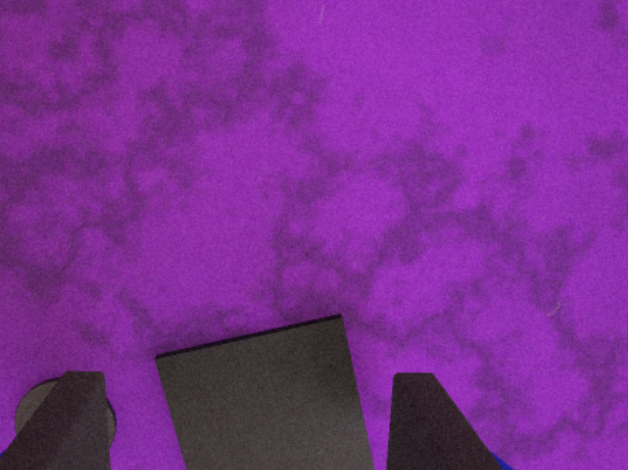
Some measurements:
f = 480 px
point (381, 188) side relative to gripper (left/right):
right
Wrist camera up/down from the tool axis toward point (381, 188):
up
the tile at (268, 418) approach depth from the gripper tips (centimeters):
1.7
the tile at (268, 418) lateral offset from the jaws (centimeters):
right by 0.5
